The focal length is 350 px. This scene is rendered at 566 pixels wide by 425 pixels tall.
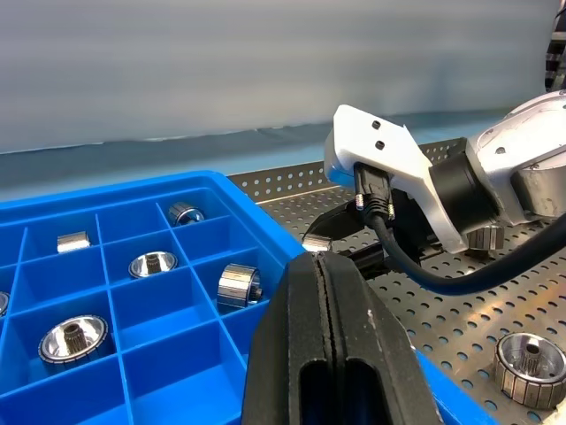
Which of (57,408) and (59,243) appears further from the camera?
(59,243)

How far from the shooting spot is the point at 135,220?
316 mm

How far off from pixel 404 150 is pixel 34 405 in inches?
8.75

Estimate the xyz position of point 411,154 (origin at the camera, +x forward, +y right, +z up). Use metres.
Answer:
(0.189, 0.070, 0.033)

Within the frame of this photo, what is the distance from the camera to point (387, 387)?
56 mm

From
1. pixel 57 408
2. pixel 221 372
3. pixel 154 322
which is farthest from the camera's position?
pixel 154 322

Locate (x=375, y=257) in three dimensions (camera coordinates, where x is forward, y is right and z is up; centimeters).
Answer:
(22.4, 5.9, -2.7)

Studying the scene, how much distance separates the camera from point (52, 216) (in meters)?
0.283

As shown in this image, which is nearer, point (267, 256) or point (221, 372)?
point (221, 372)

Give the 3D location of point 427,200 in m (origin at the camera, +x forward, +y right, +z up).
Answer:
(0.189, 0.078, 0.008)

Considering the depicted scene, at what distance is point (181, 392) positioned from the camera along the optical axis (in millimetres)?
194

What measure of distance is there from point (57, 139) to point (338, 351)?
2.116ft

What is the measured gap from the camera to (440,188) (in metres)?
0.191

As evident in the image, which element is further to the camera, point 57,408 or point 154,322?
point 154,322

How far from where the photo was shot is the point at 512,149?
0.181 m

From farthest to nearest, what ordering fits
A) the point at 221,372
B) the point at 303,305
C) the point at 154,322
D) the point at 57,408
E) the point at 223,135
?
the point at 223,135
the point at 154,322
the point at 221,372
the point at 57,408
the point at 303,305

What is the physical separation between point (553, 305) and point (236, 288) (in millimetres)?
264

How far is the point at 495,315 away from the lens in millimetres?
276

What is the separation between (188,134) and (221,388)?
545 millimetres

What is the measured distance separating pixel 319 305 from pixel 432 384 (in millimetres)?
97

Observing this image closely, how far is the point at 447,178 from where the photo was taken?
19.2cm

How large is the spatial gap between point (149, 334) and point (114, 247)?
74 millimetres

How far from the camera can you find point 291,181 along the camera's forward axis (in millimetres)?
467
